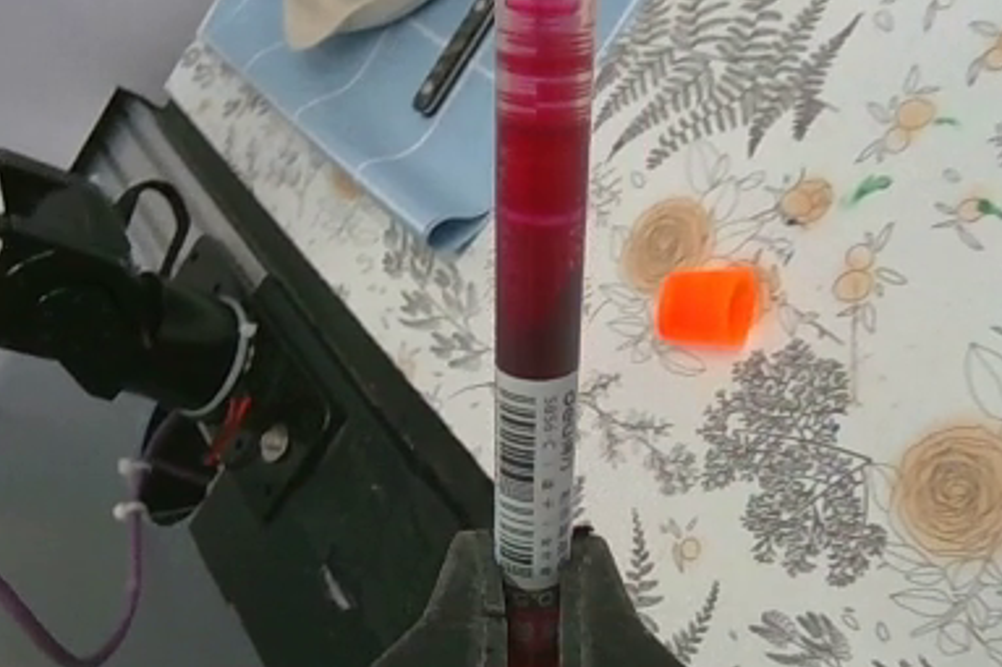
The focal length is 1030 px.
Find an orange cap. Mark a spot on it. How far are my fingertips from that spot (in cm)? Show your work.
Where the fingertips would meet: pixel (540, 557), depth: about 14.9 cm
Orange cap: pixel (710, 307), depth: about 35.2 cm
Forward = object depth - fingertip depth = 35.2 - 14.9 = 20.3 cm
Right of the fingertips: about 5.6 cm
Down from the fingertips: about -5.9 cm
Straight-line distance = sqrt(forward^2 + right^2 + down^2) = sqrt(20.3^2 + 5.6^2 + (-5.9)^2) = 21.9 cm
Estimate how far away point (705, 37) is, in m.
0.403
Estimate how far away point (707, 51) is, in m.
0.400
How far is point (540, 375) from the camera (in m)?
0.113
